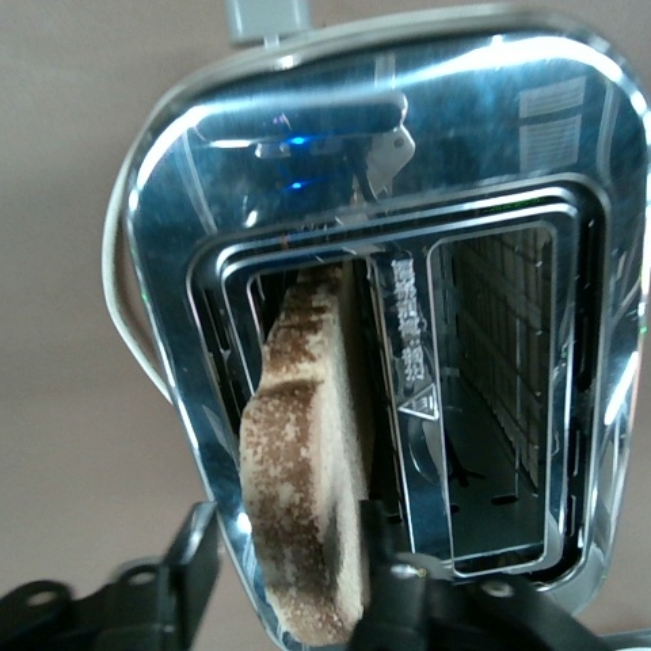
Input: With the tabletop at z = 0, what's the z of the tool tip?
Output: The tips are 0.199 m up.
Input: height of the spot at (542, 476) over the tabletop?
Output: Its height is 0.175 m.
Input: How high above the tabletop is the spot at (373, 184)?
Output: It's 0.181 m up.
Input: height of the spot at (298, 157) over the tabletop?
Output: It's 0.180 m up.
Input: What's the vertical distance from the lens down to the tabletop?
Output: The camera is at 0.320 m.
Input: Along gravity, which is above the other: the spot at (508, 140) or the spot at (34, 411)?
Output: The spot at (508, 140) is higher.
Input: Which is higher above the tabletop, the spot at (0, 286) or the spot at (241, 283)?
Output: It's the spot at (241, 283).
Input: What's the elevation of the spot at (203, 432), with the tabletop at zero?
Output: Its height is 0.180 m.
